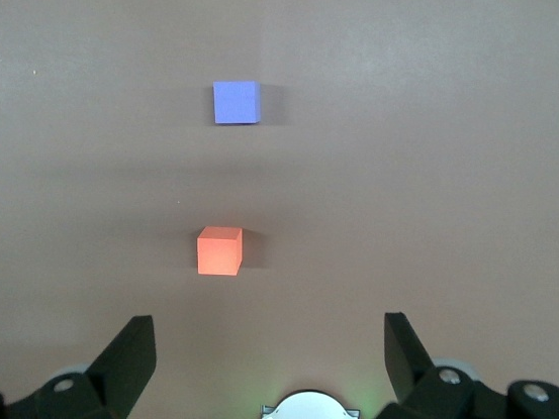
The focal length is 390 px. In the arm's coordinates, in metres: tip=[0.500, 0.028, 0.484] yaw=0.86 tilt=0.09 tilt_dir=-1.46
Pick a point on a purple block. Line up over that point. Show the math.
Purple block: at (237, 102)
Where the gripper would land: (304, 161)
Gap right in the picture ~ -0.094 m
Gap up in the picture ~ 0.095 m
Picture right, in the arm's axes = (cos(yaw), sin(yaw)) = (cos(0.86), sin(0.86)) = (0.652, 0.758)
Picture up, in the arm's axes = (-sin(yaw), cos(yaw)) = (-0.758, 0.652)
Move = gap right * picture right + gap up * picture up = -0.094 * (0.652, 0.758) + 0.095 * (-0.758, 0.652) = (-0.133, -0.009) m
Target = tip + move = (0.500, 0.028) + (-0.133, -0.009) = (0.367, 0.019) m
Length of the move = sqrt((-0.133)**2 + (-0.009)**2) = 0.133 m
Lined up to begin with (within 0.02 m)? 0.133 >= 0.02, so no
